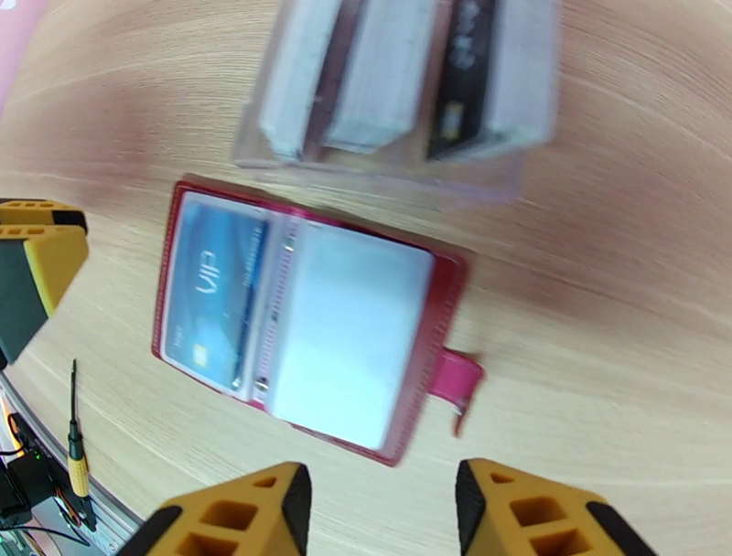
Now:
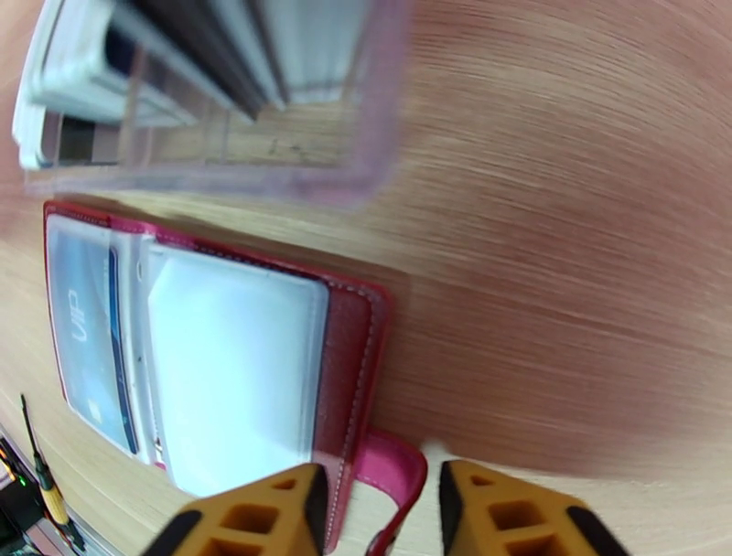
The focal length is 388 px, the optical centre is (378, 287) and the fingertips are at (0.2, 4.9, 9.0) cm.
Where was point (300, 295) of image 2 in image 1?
[416, 261]
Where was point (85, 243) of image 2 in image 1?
[234, 215]
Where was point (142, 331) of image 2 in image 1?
[274, 286]
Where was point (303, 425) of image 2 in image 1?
[402, 361]
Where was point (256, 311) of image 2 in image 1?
[385, 270]
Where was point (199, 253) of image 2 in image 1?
[348, 230]
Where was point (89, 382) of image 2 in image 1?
[203, 329]
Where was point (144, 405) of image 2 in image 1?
[258, 348]
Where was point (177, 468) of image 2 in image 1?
[280, 400]
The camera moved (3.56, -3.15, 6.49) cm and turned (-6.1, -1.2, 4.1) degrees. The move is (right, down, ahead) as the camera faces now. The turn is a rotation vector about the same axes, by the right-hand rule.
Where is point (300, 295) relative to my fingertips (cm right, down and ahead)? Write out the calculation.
Match in image 1: (416, 261)
Lens distortion: small
Corrected for the turn = (416, 261) rotated by (6.1, 1.2, -4.1) degrees = (421, 216)
Shift in x = 421 - 300 = 121 px
Pixels from centre = 421 - 378 = 43 px
Depth = (focal length * move right - pixels from centre * move ahead) / shift = (388 * 3.56 - 43 * 6.49) / 121 = (1381.28 - 279.07) / 121 = 1102.21 / 121 = 9.1 cm
Right of the camera = (x - centre x) * depth / focal length = (300 - 378) * 9.1 / 388 = -1.8 cm
Down from the camera = (y - centre y) * depth / focal length = (295 - 287) * 9.1 / 388 = 0.2 cm
From the fingertips = (right, down, depth) - fingertips = (-1.8, 0.2, 9.1) - (0.2, 4.9, 9.0) = (-2.0, -4.7, 0.1) cm
Is that point where the fingertips would close? no
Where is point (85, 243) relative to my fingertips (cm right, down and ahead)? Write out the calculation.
Match in image 1: (234, 215)
Lens distortion: too large to triangulate
Depth by eye ≈ 10.3 cm
Right of the camera ≈ -10.3 cm
Down from the camera ≈ -1.5 cm
From the fingertips = (right, down, depth) - fingertips = (-10.3, -1.5, 10.3) - (0.2, 4.9, 9.0) = (-10.5, -6.4, 1.3) cm
Is that point where the fingertips would close? no
